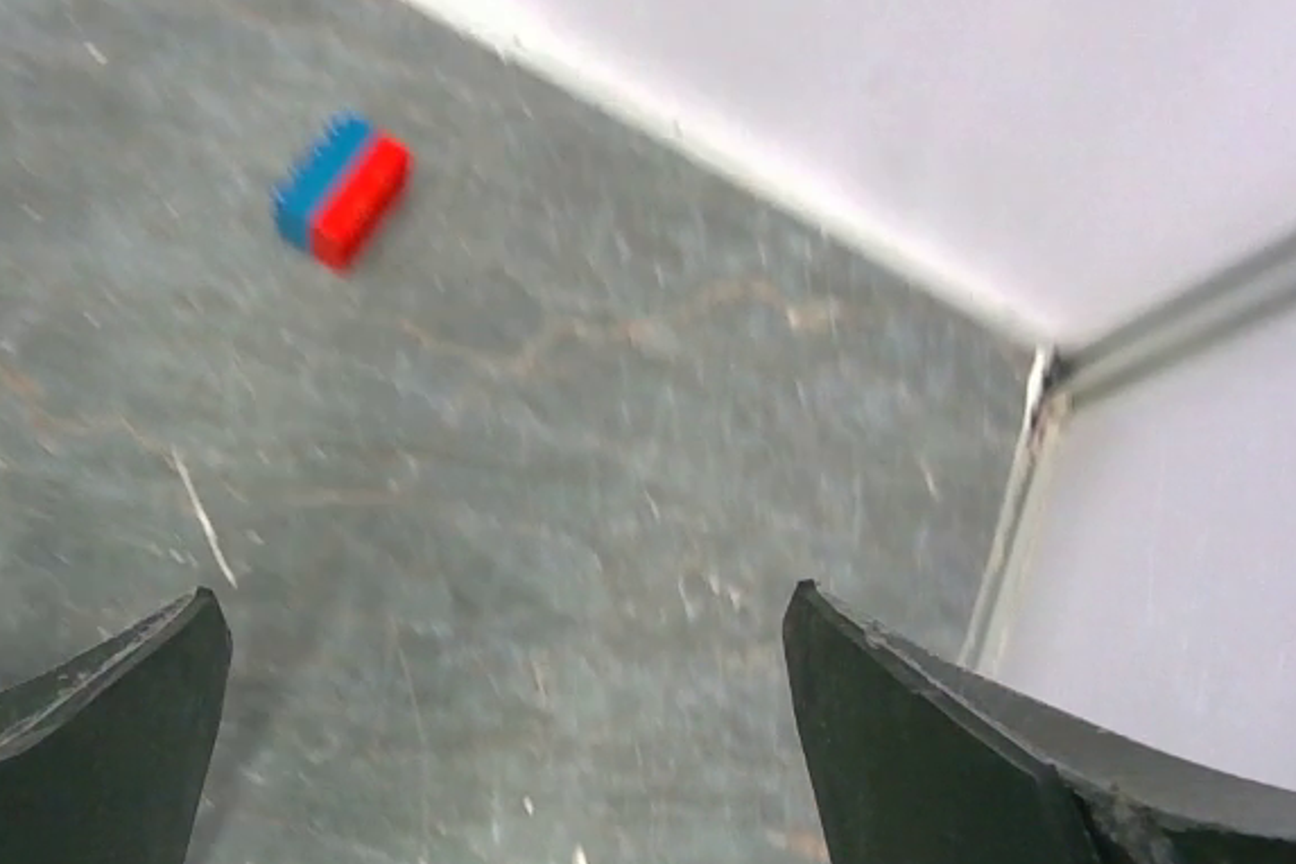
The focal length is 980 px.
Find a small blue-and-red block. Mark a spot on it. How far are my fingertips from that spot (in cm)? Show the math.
Where the fingertips would meet: at (506, 613), depth ≈ 15.0 cm
Small blue-and-red block: at (340, 188), depth ≈ 47.3 cm
Forward = object depth − fingertip depth = 47.3 − 15.0 = 32.3 cm
Right of the fingertips ≈ -8.4 cm
Down from the fingertips ≈ -16.9 cm
Distance = √(forward² + right² + down²) = √(32.3² + (-8.4)² + (-16.9)²) = 37.4 cm
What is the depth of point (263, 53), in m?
0.520
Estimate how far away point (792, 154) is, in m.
0.557
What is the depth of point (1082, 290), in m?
0.555
